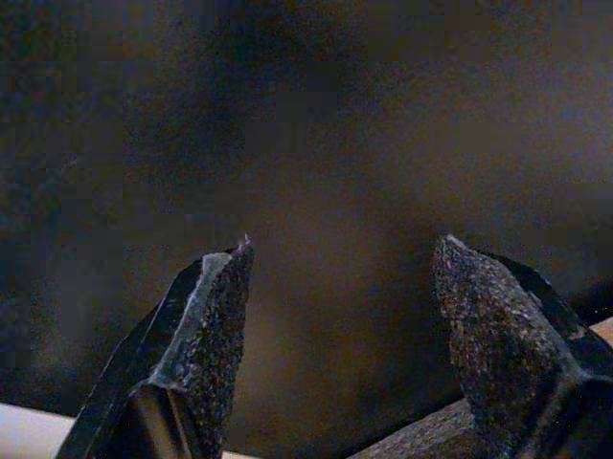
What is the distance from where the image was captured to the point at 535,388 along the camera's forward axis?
0.066 meters

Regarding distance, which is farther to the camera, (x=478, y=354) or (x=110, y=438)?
(x=478, y=354)

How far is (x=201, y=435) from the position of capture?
0.068 meters

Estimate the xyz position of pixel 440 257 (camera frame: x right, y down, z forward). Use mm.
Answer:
(35, 9, 103)

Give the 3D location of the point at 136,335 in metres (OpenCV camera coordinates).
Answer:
(-0.030, 0.020, 0.069)

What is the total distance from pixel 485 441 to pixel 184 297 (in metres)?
0.065

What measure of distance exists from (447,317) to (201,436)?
6.3 cm

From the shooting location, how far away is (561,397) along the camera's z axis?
0.201ft

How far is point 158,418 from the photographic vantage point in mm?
62

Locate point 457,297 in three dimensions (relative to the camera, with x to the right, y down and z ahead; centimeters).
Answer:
(3.6, 1.7, 9.2)

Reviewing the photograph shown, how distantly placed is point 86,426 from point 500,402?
0.072 meters

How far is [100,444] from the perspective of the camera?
55 mm

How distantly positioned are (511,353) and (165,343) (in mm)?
62

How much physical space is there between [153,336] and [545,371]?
6.6cm

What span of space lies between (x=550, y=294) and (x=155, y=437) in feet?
0.242

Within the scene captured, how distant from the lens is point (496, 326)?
0.244 feet

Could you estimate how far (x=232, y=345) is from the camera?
0.284 ft

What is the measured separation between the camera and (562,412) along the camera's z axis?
0.062m

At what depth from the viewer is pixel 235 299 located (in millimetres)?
90
